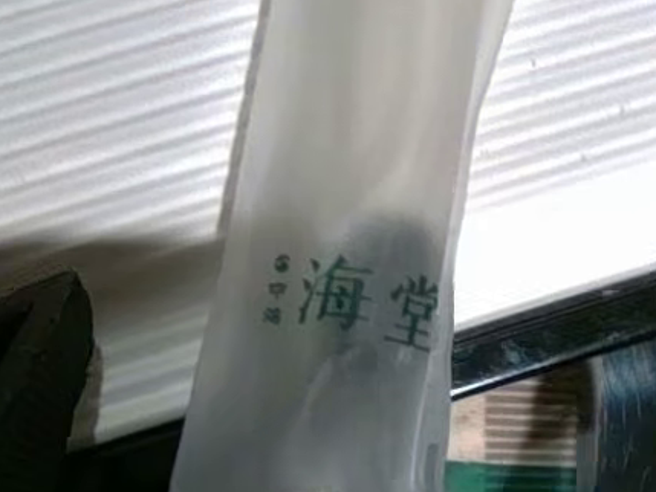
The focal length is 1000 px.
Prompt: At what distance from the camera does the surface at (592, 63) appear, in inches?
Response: Roughly 6.0 inches from the viewpoint.

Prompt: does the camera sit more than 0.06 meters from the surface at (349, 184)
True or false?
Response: true

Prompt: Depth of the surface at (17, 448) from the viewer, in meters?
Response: The surface at (17, 448) sits about 0.101 meters away.

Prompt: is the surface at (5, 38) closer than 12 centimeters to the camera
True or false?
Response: false

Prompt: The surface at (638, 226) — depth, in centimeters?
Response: Roughly 14.9 centimeters from the viewpoint.

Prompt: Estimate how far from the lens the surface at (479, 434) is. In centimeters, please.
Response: 18.8 centimeters.

